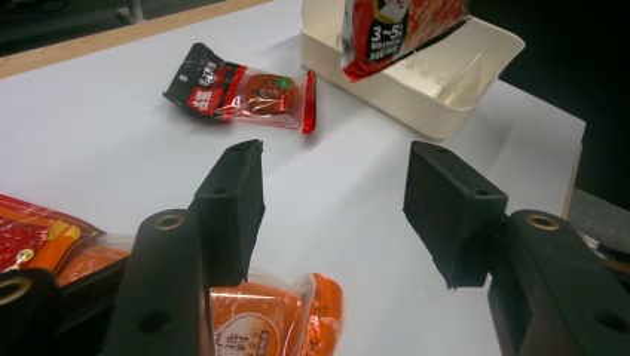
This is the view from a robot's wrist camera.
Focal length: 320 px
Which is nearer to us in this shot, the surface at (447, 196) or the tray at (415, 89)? The surface at (447, 196)
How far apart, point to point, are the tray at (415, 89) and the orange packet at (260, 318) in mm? 264 mm
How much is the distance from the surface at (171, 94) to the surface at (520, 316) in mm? 325 mm
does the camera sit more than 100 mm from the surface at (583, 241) No
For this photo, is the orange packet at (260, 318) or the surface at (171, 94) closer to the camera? The orange packet at (260, 318)
